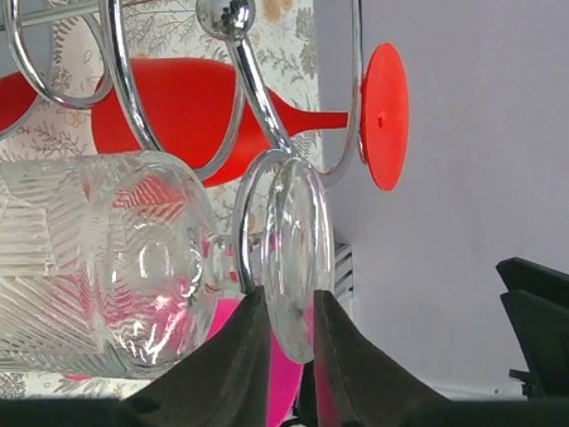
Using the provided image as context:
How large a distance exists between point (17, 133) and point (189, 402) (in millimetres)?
339

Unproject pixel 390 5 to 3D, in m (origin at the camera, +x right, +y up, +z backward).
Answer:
(0.148, 0.288, -0.757)

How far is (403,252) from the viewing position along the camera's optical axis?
836 millimetres

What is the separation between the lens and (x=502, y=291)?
2.540 feet

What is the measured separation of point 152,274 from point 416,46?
0.702m

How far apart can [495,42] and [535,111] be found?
10.5 cm

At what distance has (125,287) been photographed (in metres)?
0.130

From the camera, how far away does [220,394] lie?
0.077 meters

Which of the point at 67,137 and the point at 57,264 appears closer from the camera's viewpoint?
the point at 57,264

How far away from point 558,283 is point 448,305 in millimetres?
523

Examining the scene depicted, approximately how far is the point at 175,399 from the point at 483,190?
2.441 feet

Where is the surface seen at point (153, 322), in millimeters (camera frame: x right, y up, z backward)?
(-32, -27, -134)

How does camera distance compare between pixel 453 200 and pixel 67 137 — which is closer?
pixel 67 137

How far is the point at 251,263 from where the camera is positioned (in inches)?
5.11

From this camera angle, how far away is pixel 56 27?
1.263ft

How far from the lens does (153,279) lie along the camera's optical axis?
0.433 feet

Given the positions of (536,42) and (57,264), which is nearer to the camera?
(57,264)

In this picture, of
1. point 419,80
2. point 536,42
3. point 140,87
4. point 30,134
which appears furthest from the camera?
point 419,80

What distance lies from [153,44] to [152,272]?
38.0 centimetres

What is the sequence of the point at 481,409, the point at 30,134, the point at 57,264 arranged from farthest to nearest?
the point at 30,134, the point at 57,264, the point at 481,409

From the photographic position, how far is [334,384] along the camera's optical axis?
81 millimetres

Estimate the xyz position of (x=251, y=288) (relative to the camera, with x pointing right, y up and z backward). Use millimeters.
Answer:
(-8, -19, -139)

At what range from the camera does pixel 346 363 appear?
0.299 feet
